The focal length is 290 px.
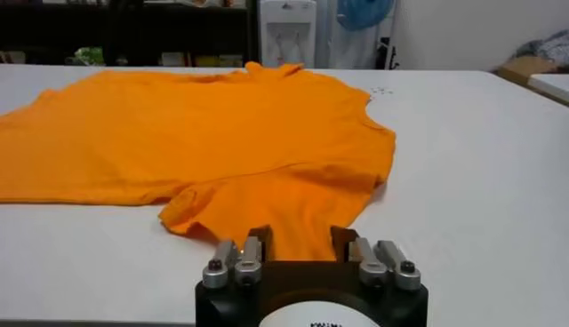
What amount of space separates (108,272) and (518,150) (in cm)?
44.0

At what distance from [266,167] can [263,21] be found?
1445mm

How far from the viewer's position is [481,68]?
2041 millimetres

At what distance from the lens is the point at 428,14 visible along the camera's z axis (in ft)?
6.132

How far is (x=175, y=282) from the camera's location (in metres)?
0.194

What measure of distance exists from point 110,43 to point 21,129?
104.5 centimetres

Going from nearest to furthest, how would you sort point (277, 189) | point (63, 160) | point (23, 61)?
point (277, 189), point (63, 160), point (23, 61)

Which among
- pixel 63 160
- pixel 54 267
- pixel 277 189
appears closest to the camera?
pixel 54 267

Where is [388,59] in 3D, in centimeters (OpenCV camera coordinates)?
(58.3, -61.3, 168.5)

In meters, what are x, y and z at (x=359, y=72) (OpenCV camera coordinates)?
(0.160, -0.205, 0.646)

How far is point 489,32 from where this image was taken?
1.919m

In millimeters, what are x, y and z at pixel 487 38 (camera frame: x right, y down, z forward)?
(1344, -846, 1939)

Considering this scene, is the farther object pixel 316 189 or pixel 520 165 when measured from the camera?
pixel 520 165

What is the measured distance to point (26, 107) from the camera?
448 millimetres

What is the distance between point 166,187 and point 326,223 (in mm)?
153

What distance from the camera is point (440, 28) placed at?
191.2 cm

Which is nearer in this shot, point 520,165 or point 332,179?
point 332,179

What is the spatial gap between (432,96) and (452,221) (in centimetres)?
33.8

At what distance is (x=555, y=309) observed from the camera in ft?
0.589

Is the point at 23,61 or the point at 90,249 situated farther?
the point at 23,61

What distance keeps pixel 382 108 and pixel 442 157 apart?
0.154m

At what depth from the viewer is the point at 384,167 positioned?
305mm

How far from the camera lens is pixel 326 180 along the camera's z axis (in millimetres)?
276
